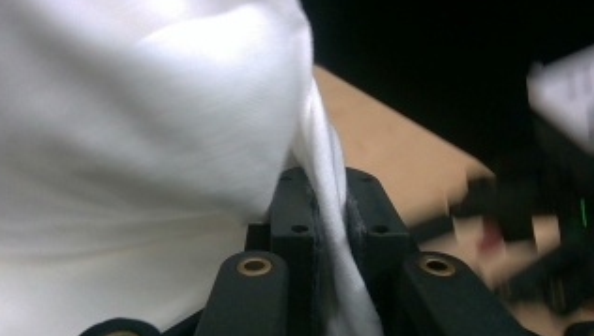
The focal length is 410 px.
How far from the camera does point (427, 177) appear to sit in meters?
0.443

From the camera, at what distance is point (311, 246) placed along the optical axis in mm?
76

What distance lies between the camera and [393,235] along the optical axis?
0.256 feet

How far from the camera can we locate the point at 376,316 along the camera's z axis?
0.252 ft

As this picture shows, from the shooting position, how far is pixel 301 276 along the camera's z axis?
0.077 meters

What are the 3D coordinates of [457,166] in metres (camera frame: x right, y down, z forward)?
(0.183, -0.002, 0.472)

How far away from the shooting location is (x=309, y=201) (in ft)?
0.295

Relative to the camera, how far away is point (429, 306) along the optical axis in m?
0.059

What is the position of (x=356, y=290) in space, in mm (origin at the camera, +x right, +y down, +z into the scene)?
(11, 24, 78)

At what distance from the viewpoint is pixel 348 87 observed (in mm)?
579

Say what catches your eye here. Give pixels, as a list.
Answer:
- cloth (119, 106)
